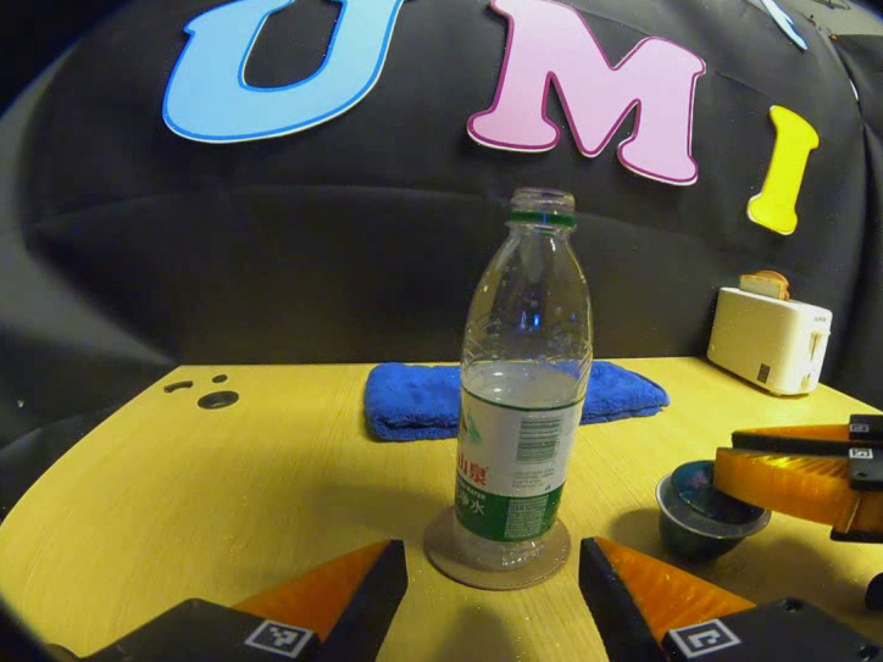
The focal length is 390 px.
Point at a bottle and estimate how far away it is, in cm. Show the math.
Position in the image: (522, 390)
Opposite edges: (460, 371), (586, 388)
Apparent span = √((586 − 460)² + (388 − 371)²) = 127 px
True span ≈ 5.4 cm
Distance = focal length × true span ÷ apparent span = 390 × 5.4 ÷ 127 = 16.6 cm
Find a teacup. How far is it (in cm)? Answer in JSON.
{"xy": [705, 516], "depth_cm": 18.1}
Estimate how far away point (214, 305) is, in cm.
40.8
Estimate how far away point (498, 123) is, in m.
0.36
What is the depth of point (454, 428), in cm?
36.2
